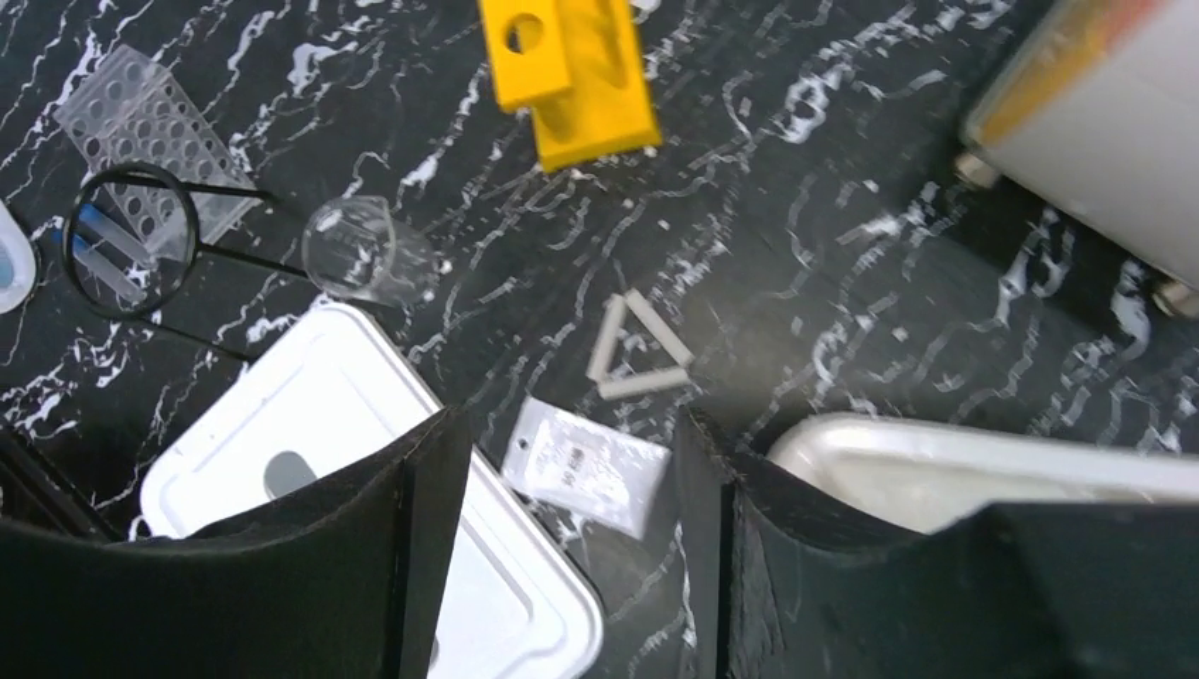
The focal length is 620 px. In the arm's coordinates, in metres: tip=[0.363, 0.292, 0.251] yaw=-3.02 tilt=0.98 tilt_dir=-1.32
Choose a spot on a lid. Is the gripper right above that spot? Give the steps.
Lid: at (331, 388)
Where the gripper would land: (655, 410)
Offset right in the picture: about -0.215 m
Offset up in the picture: about 0.015 m
Picture right, in the arm's axes = (cos(yaw), sin(yaw)) = (cos(-3.02), sin(-3.02)) = (-0.993, -0.121)
Picture up, in the arm's axes = (-sin(yaw), cos(yaw)) = (0.121, -0.993)
Move = offset right * picture right + offset up * picture up = -0.215 * (-0.993, -0.121) + 0.015 * (0.121, -0.993) = (0.215, 0.011) m
New position = tip + move = (0.363, 0.292) + (0.215, 0.011) = (0.578, 0.303) m
Length of the move = sqrt(0.215^2 + 0.011^2) = 0.215 m
Lined up (within 0.02 m)? 0.215 >= 0.02, so no
